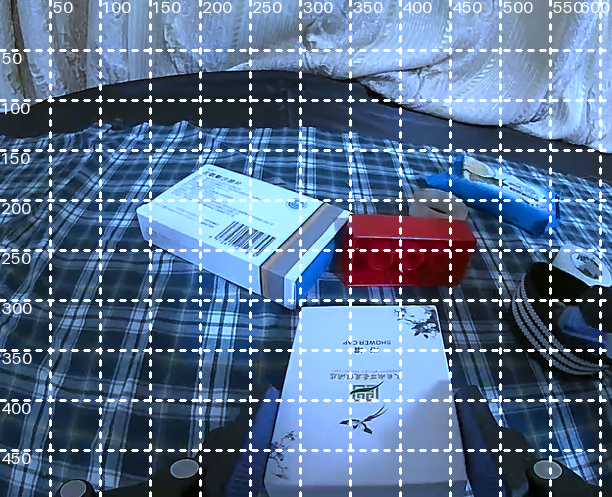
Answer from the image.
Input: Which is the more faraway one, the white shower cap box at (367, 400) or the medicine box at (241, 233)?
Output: the medicine box
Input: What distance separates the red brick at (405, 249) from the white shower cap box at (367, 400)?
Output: 0.09 m
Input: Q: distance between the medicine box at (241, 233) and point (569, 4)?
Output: 0.44 m
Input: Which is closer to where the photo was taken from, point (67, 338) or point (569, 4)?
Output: point (67, 338)
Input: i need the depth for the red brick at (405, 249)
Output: 0.19 m
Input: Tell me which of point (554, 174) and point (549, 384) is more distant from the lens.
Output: point (554, 174)
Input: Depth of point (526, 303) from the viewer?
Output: 0.17 m
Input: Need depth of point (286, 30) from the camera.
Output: 0.40 m
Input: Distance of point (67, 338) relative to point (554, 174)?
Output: 0.44 m
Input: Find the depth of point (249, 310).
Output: 0.18 m
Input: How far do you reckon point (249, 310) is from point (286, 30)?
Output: 0.35 m
